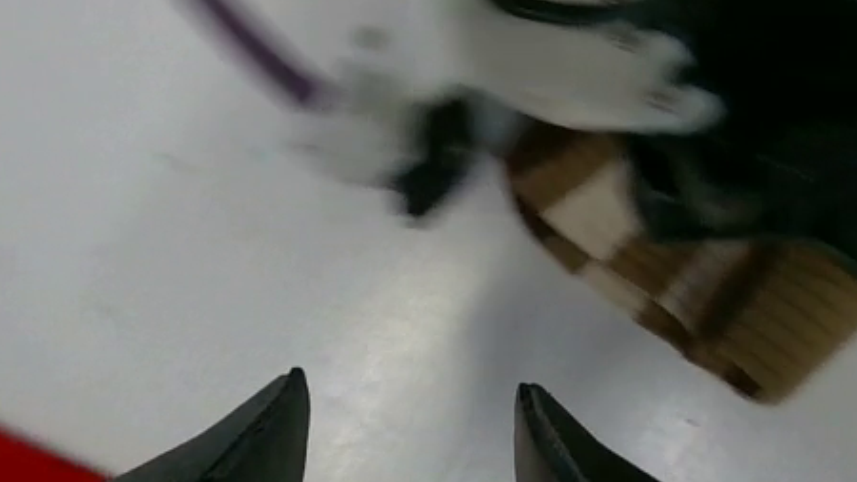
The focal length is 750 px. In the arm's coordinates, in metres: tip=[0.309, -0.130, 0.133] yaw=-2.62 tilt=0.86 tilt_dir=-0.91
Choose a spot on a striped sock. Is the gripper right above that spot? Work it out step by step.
Striped sock: at (749, 324)
Going straight down, the gripper lands at: (481, 347)
Offset right in the picture: about 0.088 m
Offset up in the picture: about 0.012 m
Picture right, in the arm's axes = (cos(yaw), sin(yaw)) = (cos(-2.62), sin(-2.62)) = (-0.867, -0.498)
Picture up, in the arm's axes = (-sin(yaw), cos(yaw)) = (0.498, -0.867)
Move = offset right * picture right + offset up * picture up = 0.088 * (-0.867, -0.498) + 0.012 * (0.498, -0.867) = (-0.070, -0.054) m
New position = tip + move = (0.309, -0.130) + (-0.070, -0.054) = (0.239, -0.184) m
Length of the move = sqrt((-0.070)^2 + (-0.054)^2) = 0.088 m
Lined up (within 0.02 m)? 0.088 >= 0.02, so no
